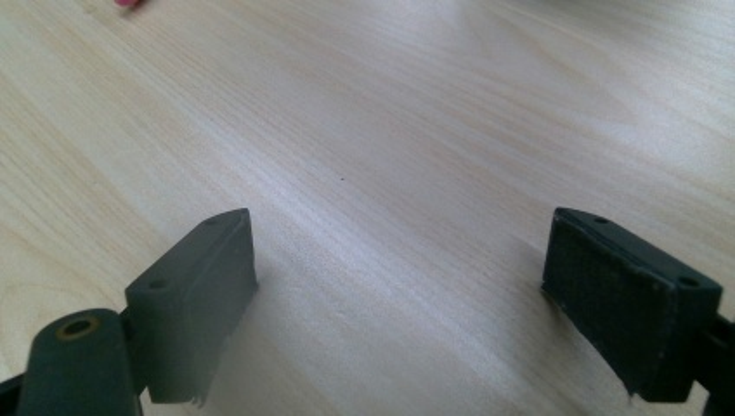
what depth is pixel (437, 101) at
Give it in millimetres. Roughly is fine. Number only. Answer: 135
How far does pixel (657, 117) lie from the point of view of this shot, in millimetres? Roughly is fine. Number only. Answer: 132
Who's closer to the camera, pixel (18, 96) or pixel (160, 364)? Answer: pixel (160, 364)
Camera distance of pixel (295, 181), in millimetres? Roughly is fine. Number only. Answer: 119
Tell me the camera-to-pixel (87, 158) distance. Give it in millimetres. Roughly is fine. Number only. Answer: 125
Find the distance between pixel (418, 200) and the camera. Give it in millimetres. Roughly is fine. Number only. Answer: 116
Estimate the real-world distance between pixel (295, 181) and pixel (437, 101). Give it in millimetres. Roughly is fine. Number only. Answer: 59
